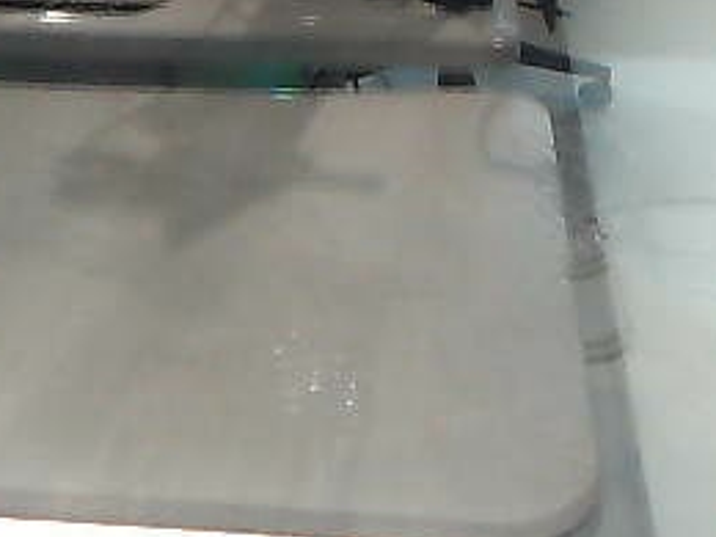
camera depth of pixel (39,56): 37 in
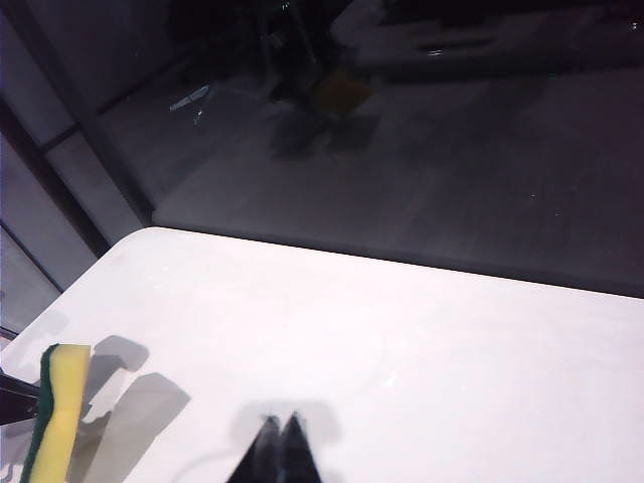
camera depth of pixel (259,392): 17 in
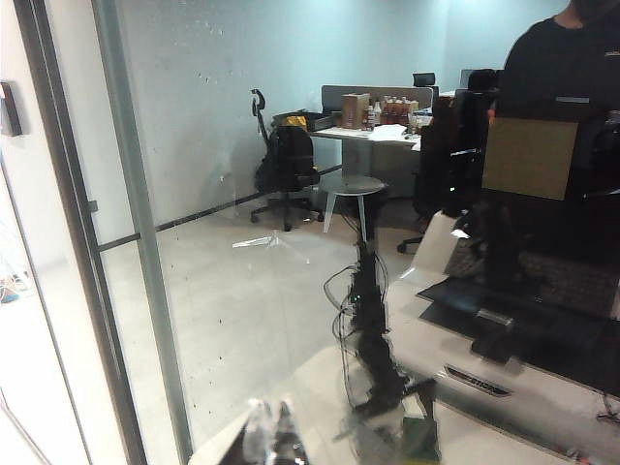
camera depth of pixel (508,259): 52 in
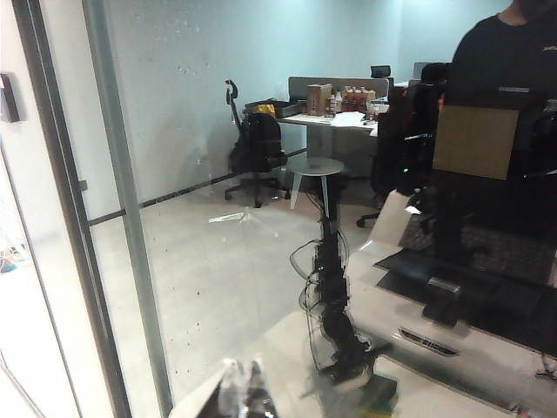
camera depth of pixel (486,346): 38 in
